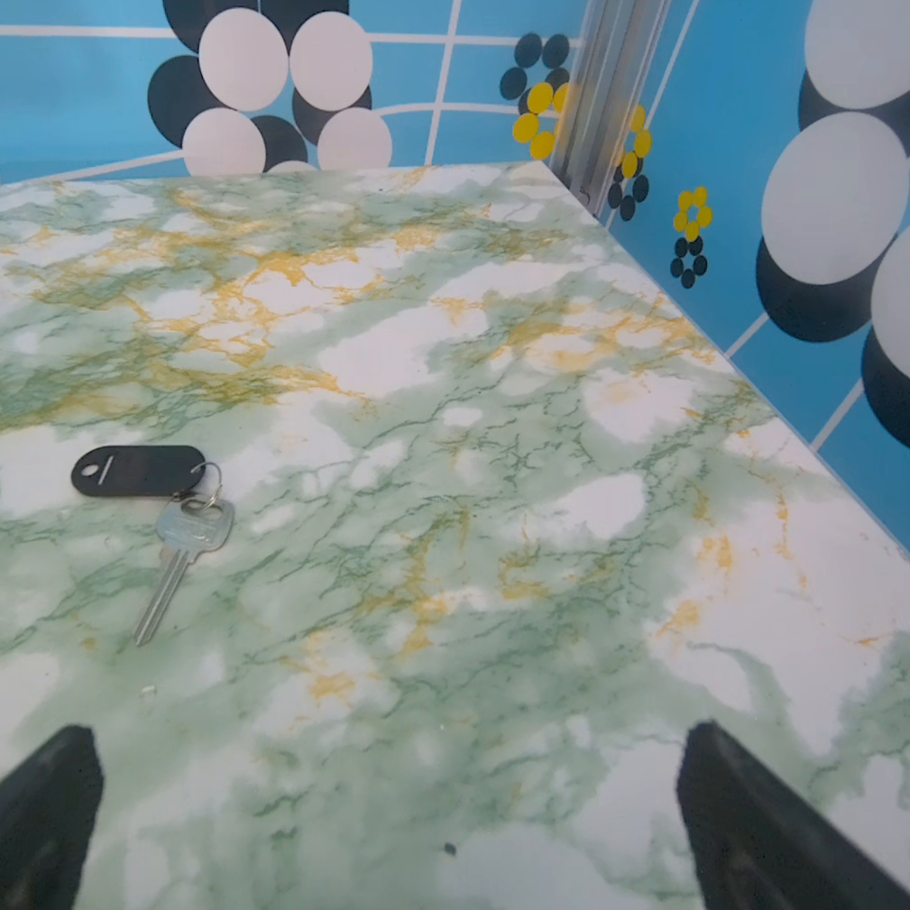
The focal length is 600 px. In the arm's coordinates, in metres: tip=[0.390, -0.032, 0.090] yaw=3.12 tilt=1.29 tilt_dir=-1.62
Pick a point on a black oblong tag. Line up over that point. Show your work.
Black oblong tag: pixel (137, 472)
Going straight down, the gripper lands at: (356, 881)
Error right in the image: about -0.082 m
Error up in the image: about 0.113 m
Image right, in the arm's axes = (cos(yaw), sin(yaw)) = (cos(3.12), sin(3.12)) = (-1.000, 0.022)
Image up, in the arm's axes = (-sin(yaw), cos(yaw)) = (-0.022, -1.000)
Move = error right * image right + error up * image up = -0.082 * (-1.000, 0.022) + 0.113 * (-0.022, -1.000) = (0.080, -0.115) m
Target = tip + move = (0.390, -0.032) + (0.080, -0.115) = (0.470, -0.147) m
Distance to move = sqrt(0.080^2 + (-0.115)^2) = 0.140 m
Lined up already (within 0.02 m)? 0.140 >= 0.02, so no
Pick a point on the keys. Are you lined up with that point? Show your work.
Keys: pixel (194, 528)
Going straight down, the gripper lands at: (356, 881)
Error right in the image: about -0.058 m
Error up in the image: about 0.094 m
Image right, in the arm's axes = (cos(yaw), sin(yaw)) = (cos(3.12), sin(3.12)) = (-1.000, 0.022)
Image up, in the arm's axes = (-sin(yaw), cos(yaw)) = (-0.022, -1.000)
Move = error right * image right + error up * image up = -0.058 * (-1.000, 0.022) + 0.094 * (-0.022, -1.000) = (0.056, -0.095) m
Target = tip + move = (0.390, -0.032) + (0.056, -0.095) = (0.446, -0.127) m
Distance to move = sqrt(0.056^2 + (-0.095)^2) = 0.110 m
Lined up (within 0.02 m)? 0.110 >= 0.02, so no
